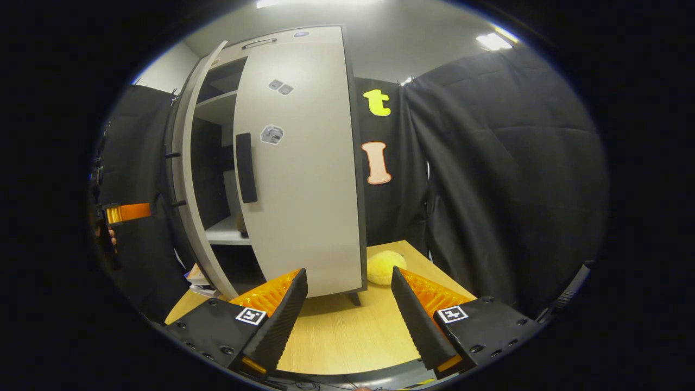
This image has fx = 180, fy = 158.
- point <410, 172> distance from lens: 45.3 inches
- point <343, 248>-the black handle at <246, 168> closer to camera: the black handle at <246, 168>
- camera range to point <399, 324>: 15.9 inches
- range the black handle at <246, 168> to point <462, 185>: 38.4 inches
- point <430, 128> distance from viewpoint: 38.0 inches
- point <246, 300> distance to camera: 3.2 inches
